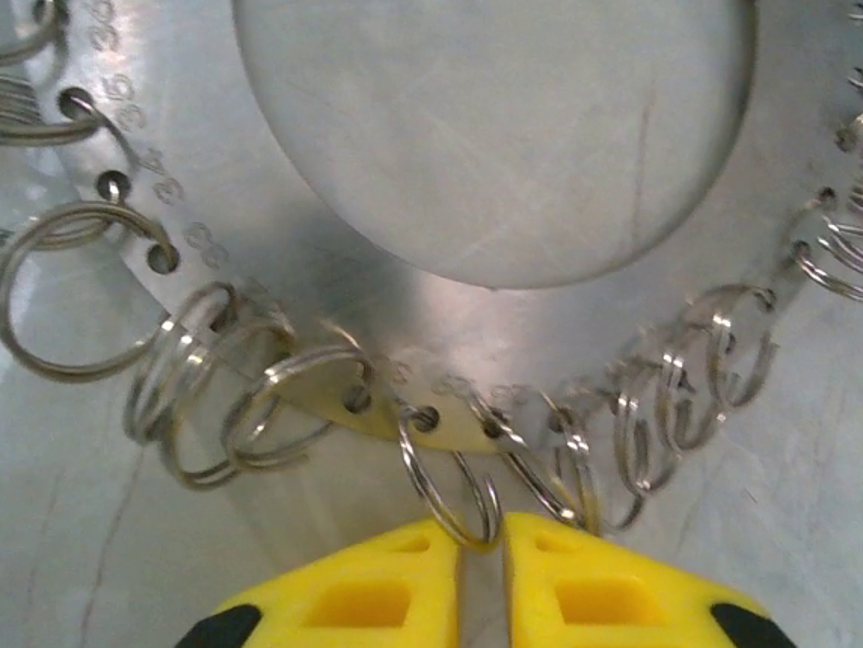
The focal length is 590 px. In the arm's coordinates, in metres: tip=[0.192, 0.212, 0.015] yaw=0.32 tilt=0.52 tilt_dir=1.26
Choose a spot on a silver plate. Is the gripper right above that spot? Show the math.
Silver plate: pixel (153, 49)
Going straight down, the gripper lands at: (474, 533)
Error right in the image ~ -0.046 m
Error up in the image ~ 0.074 m
Image right, in the arm's axes = (cos(yaw), sin(yaw)) = (cos(0.32), sin(0.32)) = (0.949, 0.315)
Image up, in the arm's axes = (-sin(yaw), cos(yaw)) = (-0.315, 0.949)
Move = error right * image right + error up * image up = -0.046 * (0.949, 0.315) + 0.074 * (-0.315, 0.949) = (-0.067, 0.056) m
New position = tip + move = (0.192, 0.212) + (-0.067, 0.056) = (0.125, 0.268) m
Length of the move = sqrt((-0.067)**2 + 0.056**2) = 0.087 m
Lined up (within 0.02 m)? 0.087 >= 0.02, so no
